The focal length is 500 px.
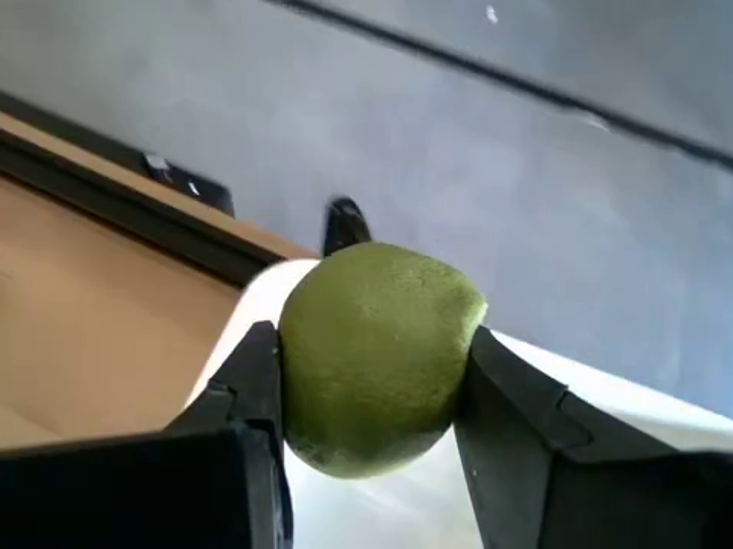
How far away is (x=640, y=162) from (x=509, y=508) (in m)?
1.632

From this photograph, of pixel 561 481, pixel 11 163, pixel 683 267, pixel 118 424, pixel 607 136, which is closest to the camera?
pixel 561 481

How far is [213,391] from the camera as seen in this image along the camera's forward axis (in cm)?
7.4

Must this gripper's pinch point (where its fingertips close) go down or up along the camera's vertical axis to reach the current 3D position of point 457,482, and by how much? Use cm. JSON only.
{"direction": "down", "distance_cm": 7.5}

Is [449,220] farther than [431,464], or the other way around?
[449,220]

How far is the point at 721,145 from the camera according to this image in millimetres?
1555

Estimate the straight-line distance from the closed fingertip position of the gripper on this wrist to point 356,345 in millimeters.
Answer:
20

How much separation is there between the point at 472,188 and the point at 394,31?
0.626 m

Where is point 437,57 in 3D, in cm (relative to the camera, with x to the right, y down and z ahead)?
(21.8, -68.0, 156.7)

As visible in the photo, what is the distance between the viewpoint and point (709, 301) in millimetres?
1323

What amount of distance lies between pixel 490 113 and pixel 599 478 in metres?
1.545

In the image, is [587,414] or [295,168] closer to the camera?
[587,414]

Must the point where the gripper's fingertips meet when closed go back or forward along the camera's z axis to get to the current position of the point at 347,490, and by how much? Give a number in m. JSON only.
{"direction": "forward", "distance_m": 0.101}

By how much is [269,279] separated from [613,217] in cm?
140.8

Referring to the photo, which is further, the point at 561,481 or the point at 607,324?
the point at 607,324

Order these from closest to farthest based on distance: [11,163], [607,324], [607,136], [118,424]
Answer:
[118,424] < [11,163] < [607,324] < [607,136]

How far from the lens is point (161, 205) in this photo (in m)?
0.253

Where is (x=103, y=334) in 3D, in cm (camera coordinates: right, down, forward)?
(-13.1, 3.0, 23.6)

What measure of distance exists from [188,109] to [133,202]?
1.248 meters

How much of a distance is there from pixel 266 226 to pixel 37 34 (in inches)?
38.55

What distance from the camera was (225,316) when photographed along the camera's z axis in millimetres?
249

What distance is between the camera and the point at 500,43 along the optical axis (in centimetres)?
162.3

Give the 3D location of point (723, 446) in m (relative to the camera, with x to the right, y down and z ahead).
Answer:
(0.124, 0.060, 0.181)

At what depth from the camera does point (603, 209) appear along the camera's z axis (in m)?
1.393

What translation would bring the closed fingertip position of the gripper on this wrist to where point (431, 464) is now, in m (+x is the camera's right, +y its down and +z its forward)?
(0.026, 0.067, 0.115)

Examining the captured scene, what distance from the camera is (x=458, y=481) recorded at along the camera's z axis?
22.6 cm

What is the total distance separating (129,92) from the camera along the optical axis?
1.362 meters
